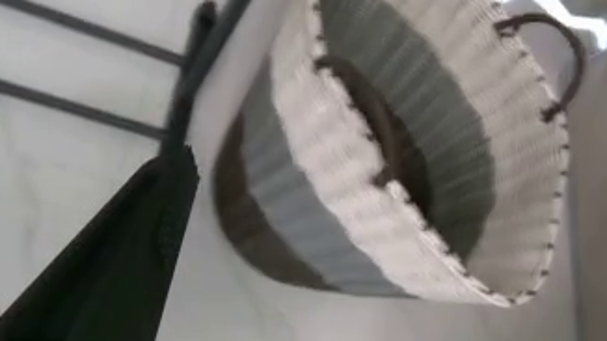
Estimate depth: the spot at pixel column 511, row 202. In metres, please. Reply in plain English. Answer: The spot at pixel column 511, row 202 appears at a camera distance of 0.815 metres.
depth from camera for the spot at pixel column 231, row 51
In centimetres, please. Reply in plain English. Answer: From where the picture was taken, the spot at pixel column 231, row 51 is about 111.3 centimetres away.
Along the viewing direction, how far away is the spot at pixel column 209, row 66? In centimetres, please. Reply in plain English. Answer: Looking through the camera, the spot at pixel column 209, row 66 is about 90.9 centimetres away.
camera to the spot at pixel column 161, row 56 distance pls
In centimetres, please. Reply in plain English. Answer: The spot at pixel column 161, row 56 has a depth from the camera of 105.6 centimetres.
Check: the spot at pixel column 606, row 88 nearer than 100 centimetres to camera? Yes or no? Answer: No.
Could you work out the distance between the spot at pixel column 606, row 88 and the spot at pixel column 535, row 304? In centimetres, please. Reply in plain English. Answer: A straight line from the spot at pixel column 606, row 88 to the spot at pixel column 535, row 304 would be 56.7 centimetres long.
